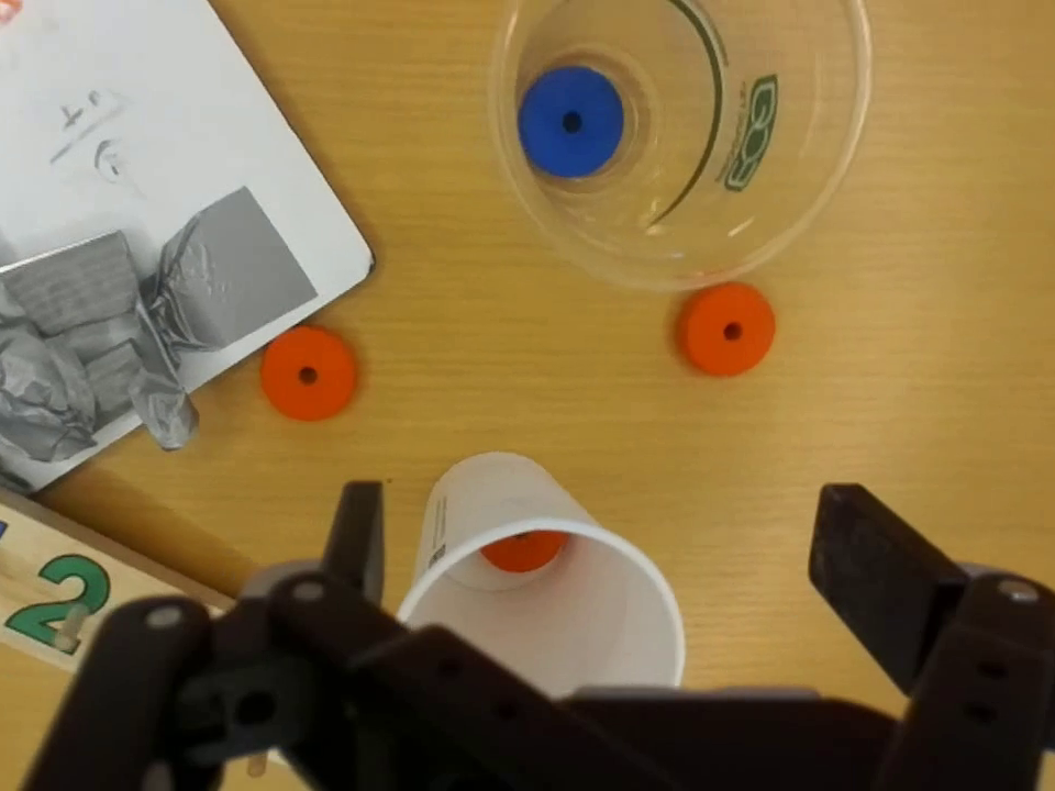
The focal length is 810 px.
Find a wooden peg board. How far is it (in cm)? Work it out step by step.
Pixel: (18, 561)
Opposite edges: (24, 653), (85, 529)
Span in pixels = √((85 − 24)² + (653 − 529)²) = 138 px
Real span ≈ 5.3 cm
Distance = focal length × real span ÷ span in pixels = 810 × 5.3 ÷ 138 = 31.1 cm
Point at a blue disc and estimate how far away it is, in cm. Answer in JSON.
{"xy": [570, 121], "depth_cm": 29.0}
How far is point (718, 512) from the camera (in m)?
0.343
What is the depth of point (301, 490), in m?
0.328
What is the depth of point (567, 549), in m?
0.317
